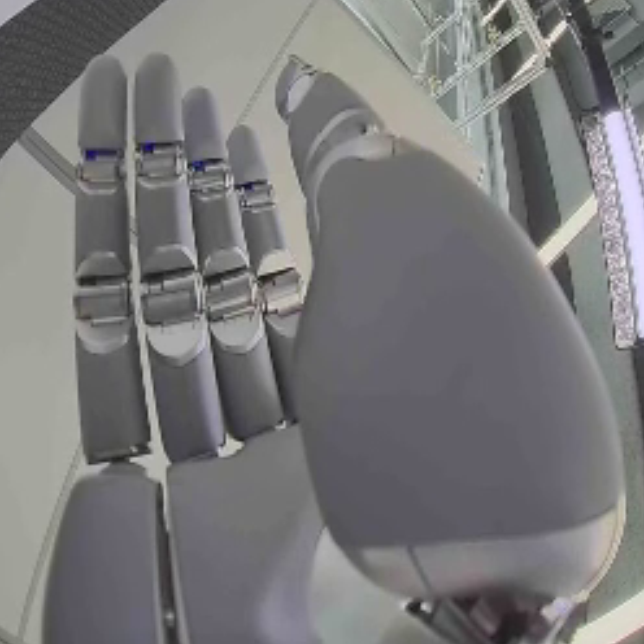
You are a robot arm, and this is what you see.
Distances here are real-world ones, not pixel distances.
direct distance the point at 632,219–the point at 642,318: 15cm.
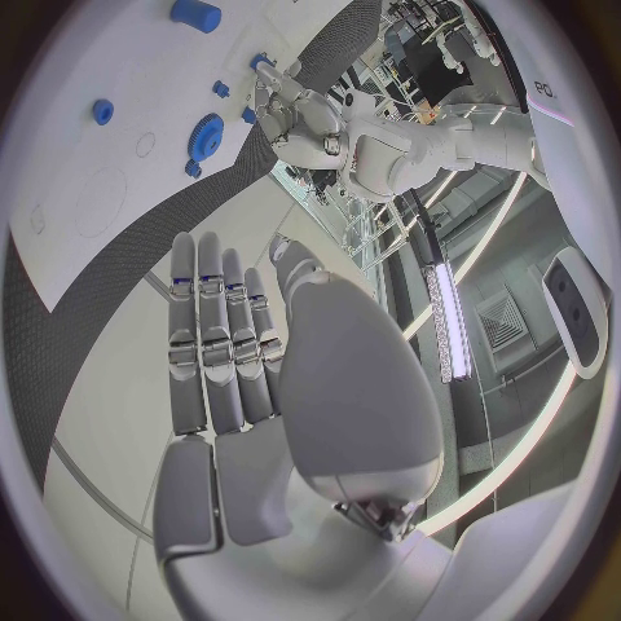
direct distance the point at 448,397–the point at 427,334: 80cm.
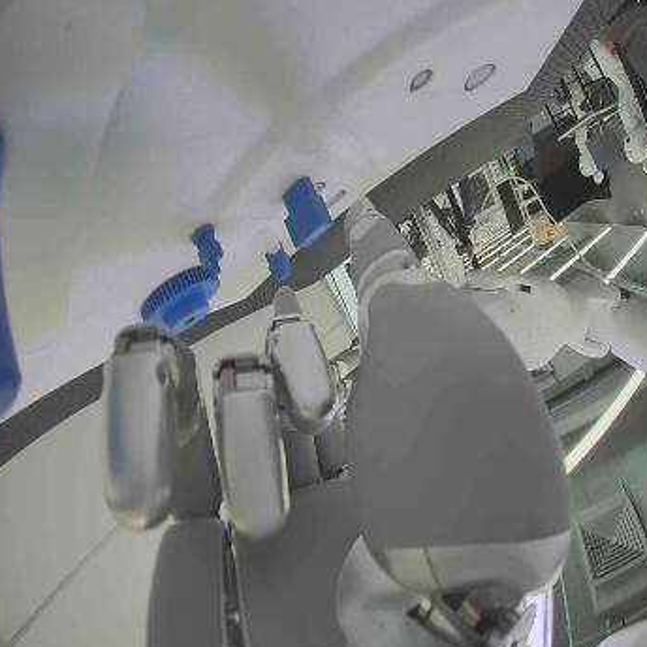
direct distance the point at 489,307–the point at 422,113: 17cm.
